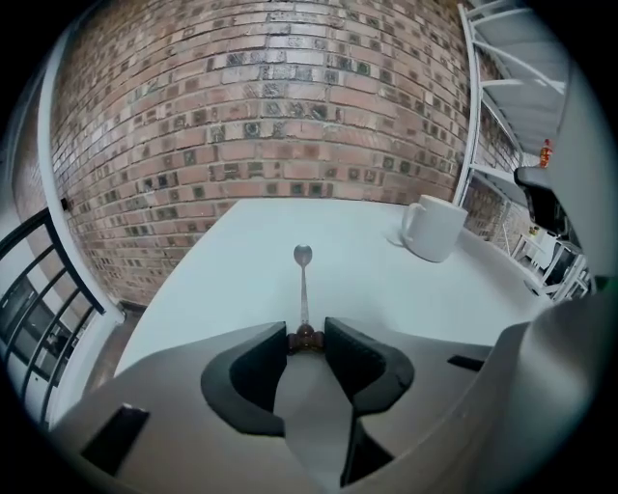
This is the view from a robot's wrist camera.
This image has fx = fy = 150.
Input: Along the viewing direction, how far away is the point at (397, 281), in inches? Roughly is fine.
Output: 7 in from the camera.
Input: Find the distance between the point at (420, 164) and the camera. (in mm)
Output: 450 mm.
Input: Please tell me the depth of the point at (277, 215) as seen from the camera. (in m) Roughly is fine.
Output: About 0.33 m from the camera.
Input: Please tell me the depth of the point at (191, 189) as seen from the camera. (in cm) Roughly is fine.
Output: Its depth is about 40 cm.
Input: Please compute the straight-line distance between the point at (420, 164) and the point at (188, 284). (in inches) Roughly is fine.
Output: roughly 30 in
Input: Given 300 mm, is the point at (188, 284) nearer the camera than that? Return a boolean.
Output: True
